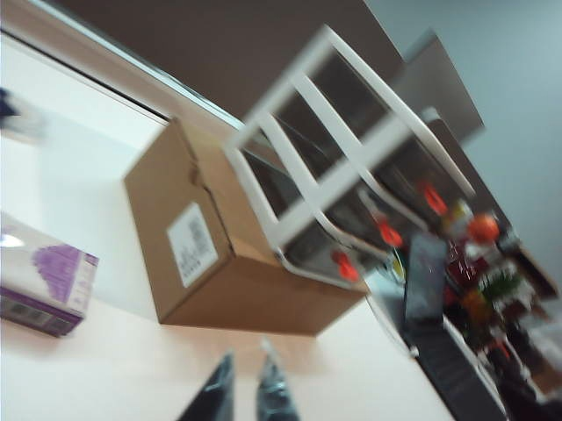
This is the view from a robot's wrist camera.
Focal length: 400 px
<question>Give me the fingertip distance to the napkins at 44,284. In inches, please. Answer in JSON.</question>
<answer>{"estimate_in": 7.4}</answer>
